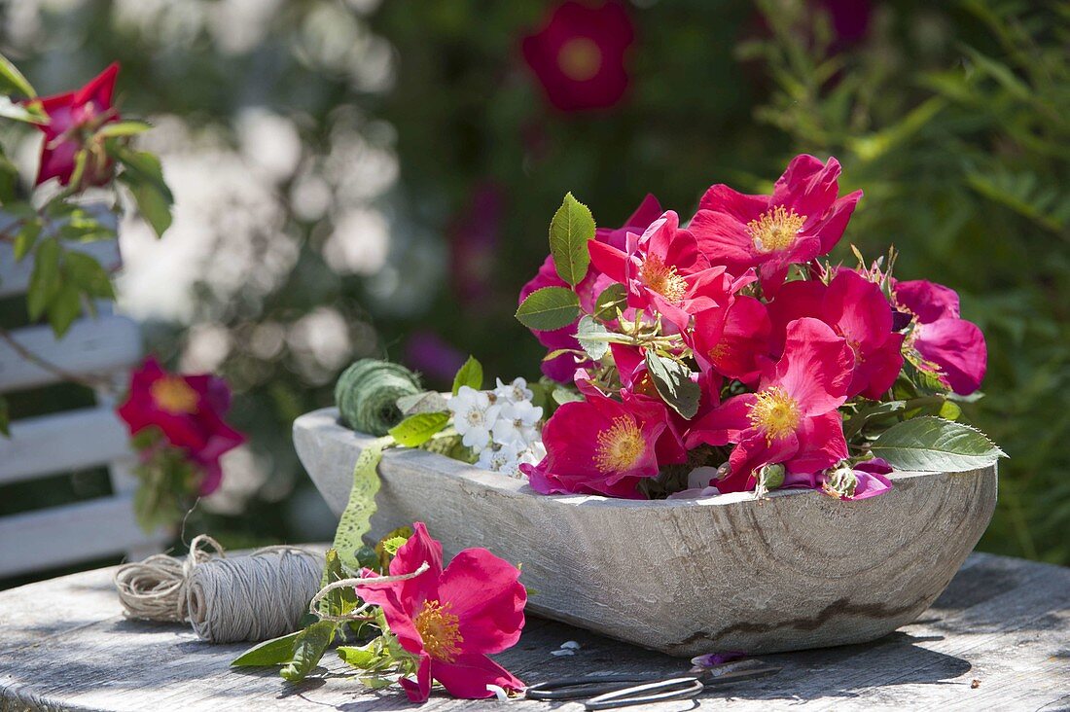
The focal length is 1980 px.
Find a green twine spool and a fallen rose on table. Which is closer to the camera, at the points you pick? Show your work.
Green twine spool: pixel (374, 395), depth ≈ 101.4 cm
Fallen rose on table: pixel (410, 620), depth ≈ 83.8 cm
Depths: 83.8 < 101.4
Closer: fallen rose on table
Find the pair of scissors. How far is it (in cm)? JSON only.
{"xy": [648, 687], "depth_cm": 83.4}
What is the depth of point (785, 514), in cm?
83.4
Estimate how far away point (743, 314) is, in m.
0.86
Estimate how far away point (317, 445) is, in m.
1.02
